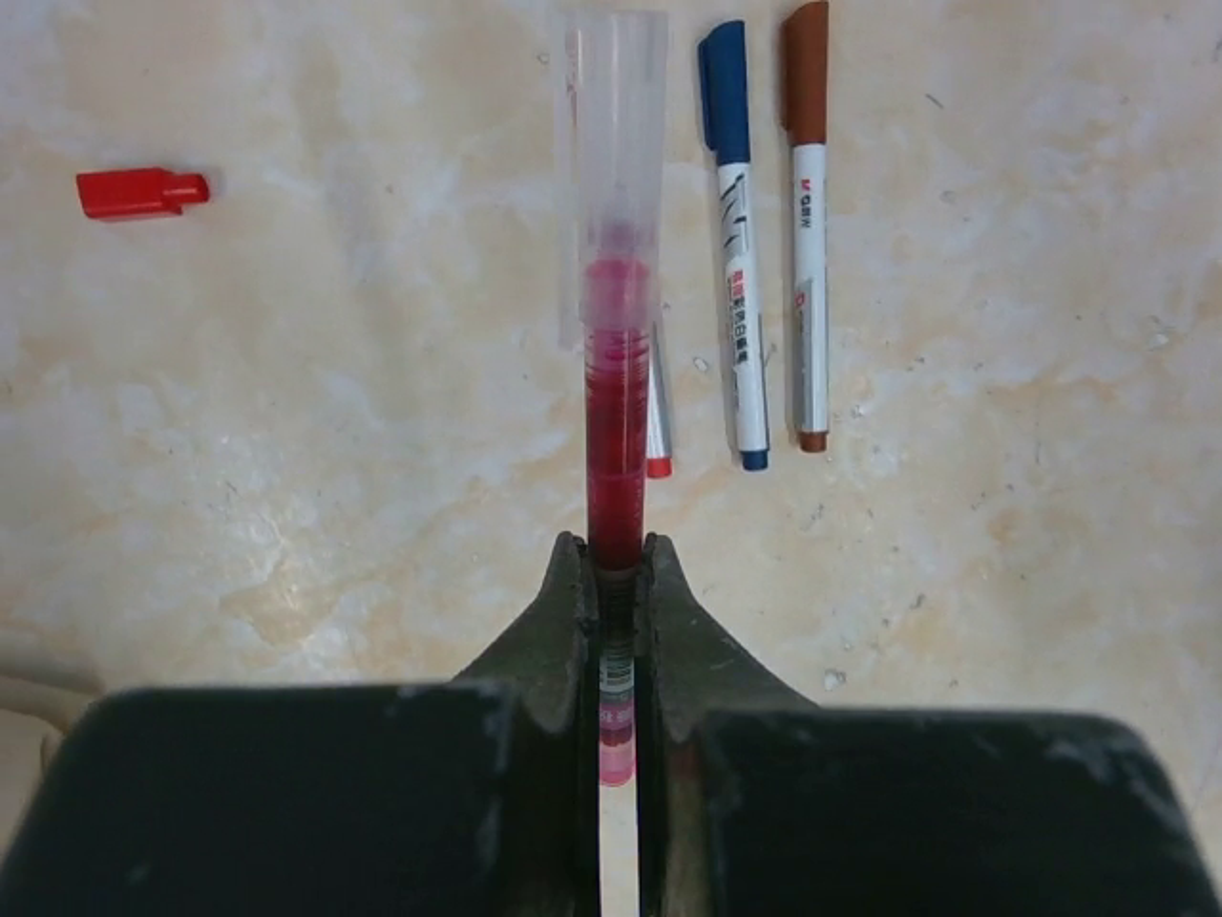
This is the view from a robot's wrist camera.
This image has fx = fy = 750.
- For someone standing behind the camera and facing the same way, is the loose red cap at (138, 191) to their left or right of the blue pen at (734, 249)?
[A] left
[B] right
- A
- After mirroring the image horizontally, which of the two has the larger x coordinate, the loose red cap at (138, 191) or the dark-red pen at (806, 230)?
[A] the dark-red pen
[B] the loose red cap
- B
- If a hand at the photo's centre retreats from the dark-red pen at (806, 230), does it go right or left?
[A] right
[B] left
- B
